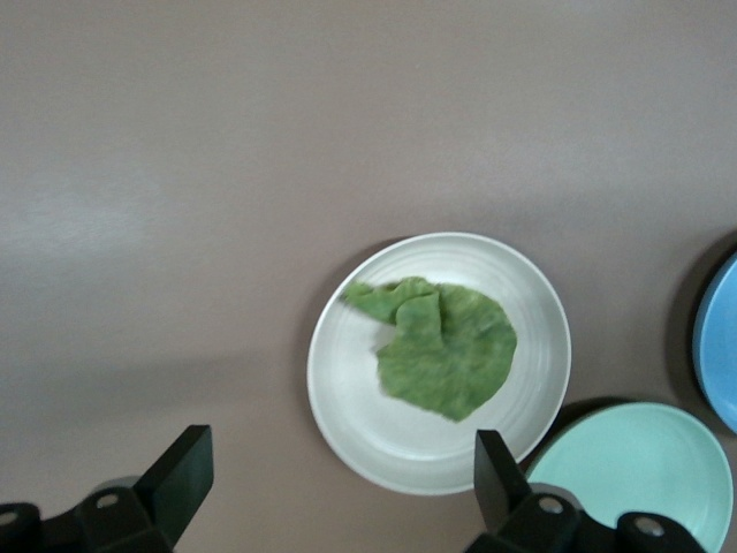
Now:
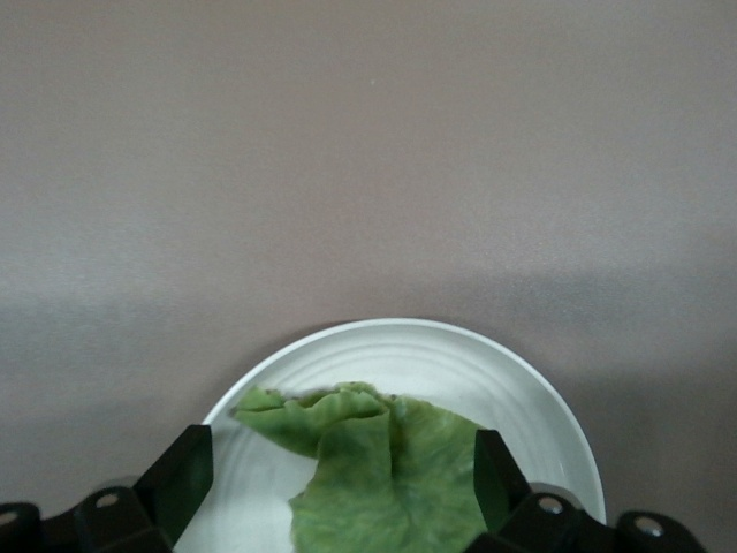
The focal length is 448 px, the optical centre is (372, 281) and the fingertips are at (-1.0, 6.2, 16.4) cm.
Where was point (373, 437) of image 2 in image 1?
[430, 309]
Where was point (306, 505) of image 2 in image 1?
[387, 353]
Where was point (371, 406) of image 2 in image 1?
[426, 290]
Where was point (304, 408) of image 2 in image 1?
[387, 292]
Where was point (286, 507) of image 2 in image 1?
[374, 356]
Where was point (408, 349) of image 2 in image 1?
[447, 253]
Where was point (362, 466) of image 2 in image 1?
[423, 327]
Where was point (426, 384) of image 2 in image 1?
[459, 275]
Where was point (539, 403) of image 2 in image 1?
[532, 284]
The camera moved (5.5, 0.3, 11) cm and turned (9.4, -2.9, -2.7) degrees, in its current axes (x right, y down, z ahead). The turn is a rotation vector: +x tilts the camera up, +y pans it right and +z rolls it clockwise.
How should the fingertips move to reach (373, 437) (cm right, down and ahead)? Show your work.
Match in image 1: (430, 309)
Lens distortion: small
Corrected for the turn = (430, 309) rotated by (-9.4, 2.9, 2.7) degrees = (452, 388)
Parallax in x = 452 - 373 = 79 px
Pixels from centre = 452 - 372 = 80 px
Depth = (focal length × move right - pixels from centre × move ahead) / parallax = (448 × 5.5 - 80 × 11) / 79 = (2464 - 880) / 79 = 1584 / 79 = 20.1 cm
Right of the camera = (x - centre x) × depth / focal length = (373 - 372) × 20.1 / 448 = 0.0 cm
Down from the camera = (y - centre y) × depth / focal length = (437 - 281) × 20.1 / 448 = 7.0 cm
From the fingertips = (right, down, depth) - fingertips = (0.0, 7.0, 20.1) - (-1.0, 6.2, 16.4) = (1.0, 0.8, 3.7) cm
Between the fingers? no
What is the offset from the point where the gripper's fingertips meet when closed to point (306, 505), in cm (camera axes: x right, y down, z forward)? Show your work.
Match in image 1: (387, 353)
Lens distortion: small
Corrected for the turn = (387, 353) rotated by (-9.4, 2.9, 2.7) degrees = (406, 433)
Parallax in x = 406 - 306 = 100 px
Pixels from centre = 406 - 372 = 34 px
Depth = (focal length × move right - pixels from centre × move ahead) / parallax = (448 × 5.5 - 34 × 11) / 100 = (2464 - 374) / 100 = 2090 / 100 = 20.9 cm
Right of the camera = (x - centre x) × depth / focal length = (306 - 372) × 20.9 / 448 = -3.1 cm
Down from the camera = (y - centre y) × depth / focal length = (505 - 281) × 20.9 / 448 = 10.4 cm
From the fingertips = (right, down, depth) - fingertips = (-3.1, 10.4, 20.9) - (-1.0, 6.2, 16.4) = (-2.1, 4.2, 4.5) cm
Between the fingers? no
